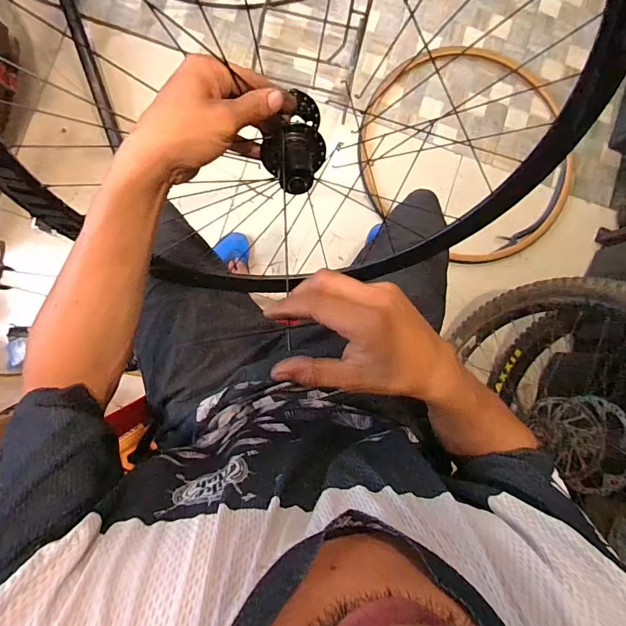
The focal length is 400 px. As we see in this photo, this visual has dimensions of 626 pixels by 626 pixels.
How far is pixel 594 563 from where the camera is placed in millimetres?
260

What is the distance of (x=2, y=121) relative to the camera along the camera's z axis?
1.07 metres

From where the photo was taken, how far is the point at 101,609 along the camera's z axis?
20.1cm

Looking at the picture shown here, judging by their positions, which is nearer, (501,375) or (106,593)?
(106,593)

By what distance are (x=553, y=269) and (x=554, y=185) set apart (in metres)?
0.25

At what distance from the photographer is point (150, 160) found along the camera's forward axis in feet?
1.00

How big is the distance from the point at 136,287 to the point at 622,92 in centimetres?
159.3

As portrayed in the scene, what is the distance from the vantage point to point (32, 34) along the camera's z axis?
110.4cm

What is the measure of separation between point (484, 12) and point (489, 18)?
28mm

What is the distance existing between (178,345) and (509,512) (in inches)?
17.77

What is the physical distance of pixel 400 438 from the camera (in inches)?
16.58

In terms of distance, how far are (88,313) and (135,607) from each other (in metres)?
0.23

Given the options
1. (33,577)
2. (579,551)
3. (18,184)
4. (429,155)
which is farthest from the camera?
(429,155)

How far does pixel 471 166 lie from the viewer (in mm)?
1172

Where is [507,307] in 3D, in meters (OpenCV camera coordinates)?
(0.479, -0.013, 0.990)

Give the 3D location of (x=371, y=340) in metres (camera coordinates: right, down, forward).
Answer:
(0.042, 0.020, 0.290)

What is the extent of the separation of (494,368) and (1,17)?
1.63m

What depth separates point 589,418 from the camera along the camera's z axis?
0.82 meters

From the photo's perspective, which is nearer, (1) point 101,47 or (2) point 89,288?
(2) point 89,288

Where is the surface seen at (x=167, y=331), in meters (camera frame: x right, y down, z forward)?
(-0.210, 0.027, 0.580)

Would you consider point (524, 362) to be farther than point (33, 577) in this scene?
Yes

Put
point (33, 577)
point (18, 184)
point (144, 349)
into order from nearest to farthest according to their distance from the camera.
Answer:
point (33, 577) → point (18, 184) → point (144, 349)

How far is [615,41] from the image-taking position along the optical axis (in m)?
1.19
